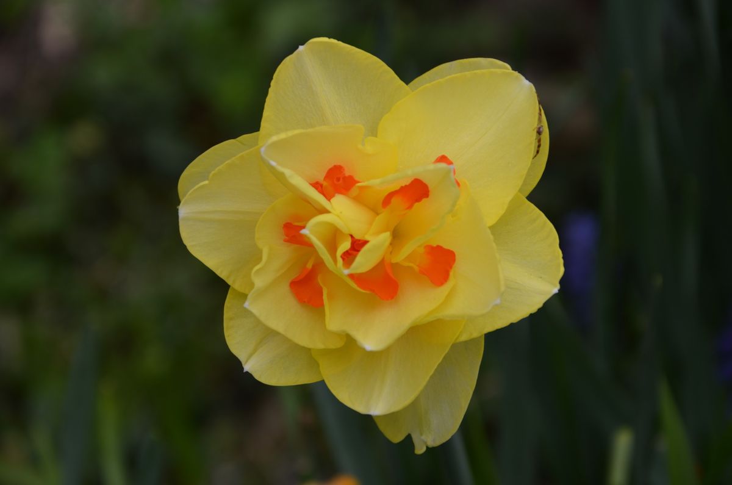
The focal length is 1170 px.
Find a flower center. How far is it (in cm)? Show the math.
Location: (367, 237)
Edge pixels: (285, 241), (458, 186)
Apparent size = sqrt((458 - 285)^2 + (241 - 186)^2) = 182 px
True size ≈ 4.1 cm
Depth = focal length * true size / apparent size = 1170 * 4.1 / 182 = 26.4 cm
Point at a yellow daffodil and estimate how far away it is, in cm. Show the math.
Location: (377, 229)
Edge pixels: (337, 396), (418, 77)
Apparent size = sqrt((418 - 337)^2 + (396 - 77)^2) = 329 px
True size ≈ 7.6 cm
Depth = focal length * true size / apparent size = 1170 * 7.6 / 329 = 27.0 cm
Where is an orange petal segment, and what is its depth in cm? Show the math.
Location: (378, 280)
Edge pixels: (348, 274), (398, 285)
Apparent size = sqrt((398 - 348)^2 + (285 - 274)^2) = 51 px
True size ≈ 1.2 cm
Depth = focal length * true size / apparent size = 1170 * 1.2 / 51 = 27.5 cm
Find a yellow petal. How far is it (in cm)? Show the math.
Location: (471, 132)
Edge pixels: (391, 108), (534, 149)
Apparent size = sqrt((534 - 391)^2 + (149 - 108)^2) = 149 px
True size ≈ 3.4 cm
Depth = focal length * true size / apparent size = 1170 * 3.4 / 149 = 26.7 cm
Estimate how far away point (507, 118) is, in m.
0.270
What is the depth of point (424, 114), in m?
0.271
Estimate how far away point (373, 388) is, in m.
0.263
